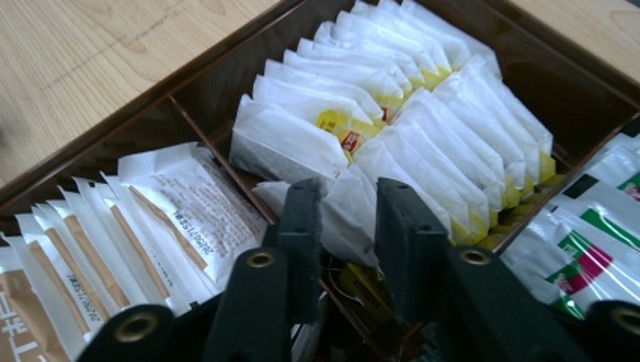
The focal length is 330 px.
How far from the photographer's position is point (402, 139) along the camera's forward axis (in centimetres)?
13.9

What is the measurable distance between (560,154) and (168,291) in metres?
0.168

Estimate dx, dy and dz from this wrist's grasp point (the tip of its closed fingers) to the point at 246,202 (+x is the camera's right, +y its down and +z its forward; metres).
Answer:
(-0.041, 0.001, 0.031)

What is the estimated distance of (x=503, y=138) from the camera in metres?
0.134

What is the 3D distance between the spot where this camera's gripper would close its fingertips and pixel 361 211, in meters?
0.010

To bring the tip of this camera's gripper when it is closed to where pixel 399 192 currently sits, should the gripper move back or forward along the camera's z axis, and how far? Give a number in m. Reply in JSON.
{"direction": "back", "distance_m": 0.021}

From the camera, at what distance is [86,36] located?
222mm

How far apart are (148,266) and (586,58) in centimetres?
17.5

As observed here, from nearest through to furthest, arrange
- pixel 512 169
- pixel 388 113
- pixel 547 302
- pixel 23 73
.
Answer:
pixel 547 302 < pixel 512 169 < pixel 388 113 < pixel 23 73

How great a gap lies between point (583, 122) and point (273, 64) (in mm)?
132

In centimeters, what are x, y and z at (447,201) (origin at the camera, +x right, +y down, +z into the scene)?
(5.2, 0.8, 13.2)

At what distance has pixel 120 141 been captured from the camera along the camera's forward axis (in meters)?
0.128

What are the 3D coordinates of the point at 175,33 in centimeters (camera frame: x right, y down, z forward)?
(-9.5, -9.9, 21.7)

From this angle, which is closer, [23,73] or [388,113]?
[388,113]

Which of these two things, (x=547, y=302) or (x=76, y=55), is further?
(x=76, y=55)

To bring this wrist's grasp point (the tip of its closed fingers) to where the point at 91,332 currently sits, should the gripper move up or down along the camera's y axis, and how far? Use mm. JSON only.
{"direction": "down", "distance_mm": 41}

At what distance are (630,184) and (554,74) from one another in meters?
0.050

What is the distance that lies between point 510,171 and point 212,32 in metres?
0.195

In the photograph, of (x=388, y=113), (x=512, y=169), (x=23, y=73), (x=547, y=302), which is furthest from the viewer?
(x=23, y=73)

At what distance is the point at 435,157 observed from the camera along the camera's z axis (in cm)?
13.6

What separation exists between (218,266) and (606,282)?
128 millimetres

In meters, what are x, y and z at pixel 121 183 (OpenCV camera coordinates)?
(-0.073, 0.001, 0.121)

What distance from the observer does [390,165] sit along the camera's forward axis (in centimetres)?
13.7

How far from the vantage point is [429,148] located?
13.7cm

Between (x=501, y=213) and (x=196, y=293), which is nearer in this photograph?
(x=196, y=293)

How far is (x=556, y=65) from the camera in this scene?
0.419 ft

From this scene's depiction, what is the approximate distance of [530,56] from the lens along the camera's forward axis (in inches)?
5.29
